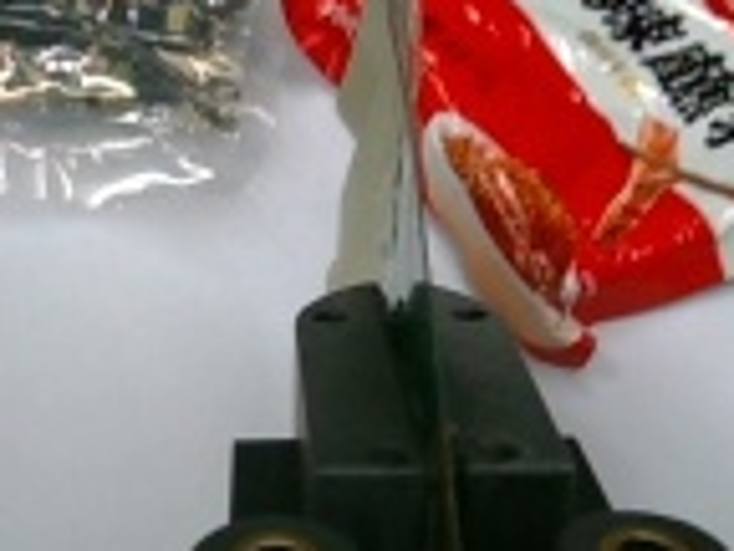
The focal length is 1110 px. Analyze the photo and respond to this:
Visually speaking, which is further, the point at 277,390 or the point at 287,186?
the point at 287,186

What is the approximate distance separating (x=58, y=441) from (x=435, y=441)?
0.705ft

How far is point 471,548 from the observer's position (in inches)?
3.11

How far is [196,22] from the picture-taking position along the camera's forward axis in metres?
0.327

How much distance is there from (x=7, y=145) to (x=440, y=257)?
128 millimetres

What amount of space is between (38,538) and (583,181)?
16.7cm

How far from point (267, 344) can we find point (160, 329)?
0.097 ft

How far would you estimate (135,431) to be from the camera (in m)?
0.279

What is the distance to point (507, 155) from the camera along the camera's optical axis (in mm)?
299

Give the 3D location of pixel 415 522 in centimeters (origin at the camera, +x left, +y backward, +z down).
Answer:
(-0.3, -7.9, 1.8)

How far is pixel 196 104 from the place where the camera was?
1.030 ft

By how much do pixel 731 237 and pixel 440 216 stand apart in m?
0.075

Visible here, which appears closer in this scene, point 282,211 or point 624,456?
point 624,456

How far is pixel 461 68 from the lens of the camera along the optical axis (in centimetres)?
31.4

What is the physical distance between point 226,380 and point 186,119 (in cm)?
7.7

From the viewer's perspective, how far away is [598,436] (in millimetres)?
275

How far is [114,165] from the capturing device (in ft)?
1.019

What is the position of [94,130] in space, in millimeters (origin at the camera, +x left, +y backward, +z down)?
(79, -313, -42)

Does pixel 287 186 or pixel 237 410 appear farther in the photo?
pixel 287 186

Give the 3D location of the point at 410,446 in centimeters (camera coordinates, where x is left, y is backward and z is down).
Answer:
(-0.3, -8.2, 1.3)

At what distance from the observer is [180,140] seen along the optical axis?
312 millimetres
